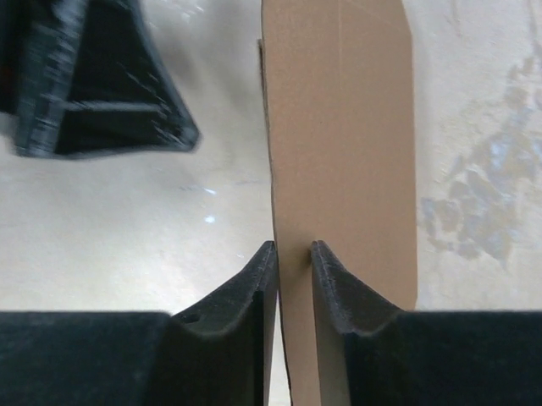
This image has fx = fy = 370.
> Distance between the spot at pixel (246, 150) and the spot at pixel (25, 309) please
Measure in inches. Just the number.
8.5
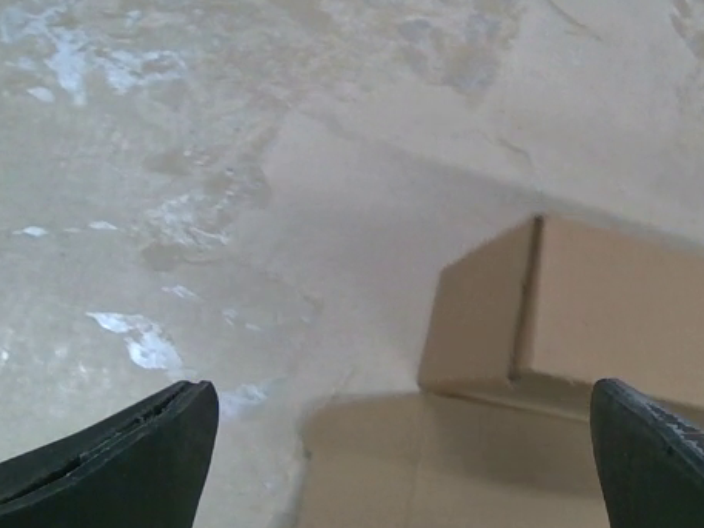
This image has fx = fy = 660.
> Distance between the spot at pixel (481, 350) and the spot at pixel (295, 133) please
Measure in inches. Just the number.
5.0
